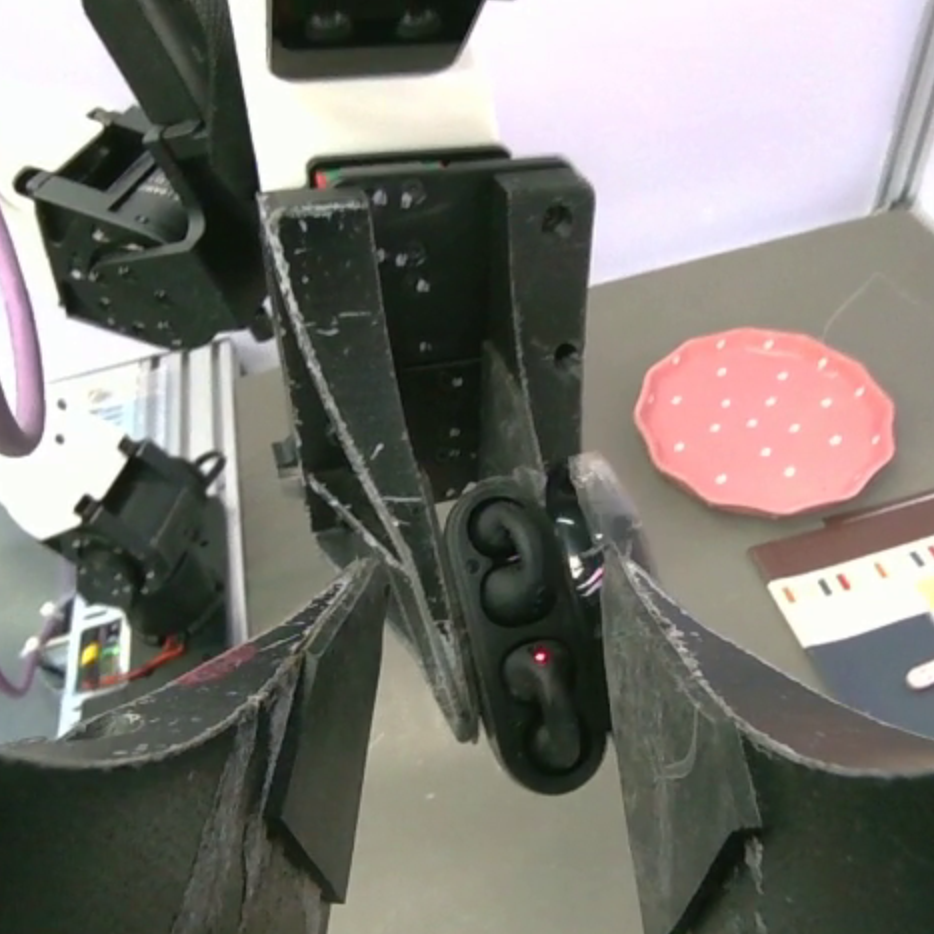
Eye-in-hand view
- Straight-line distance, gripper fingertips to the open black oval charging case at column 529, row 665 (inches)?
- ~0.9 in.
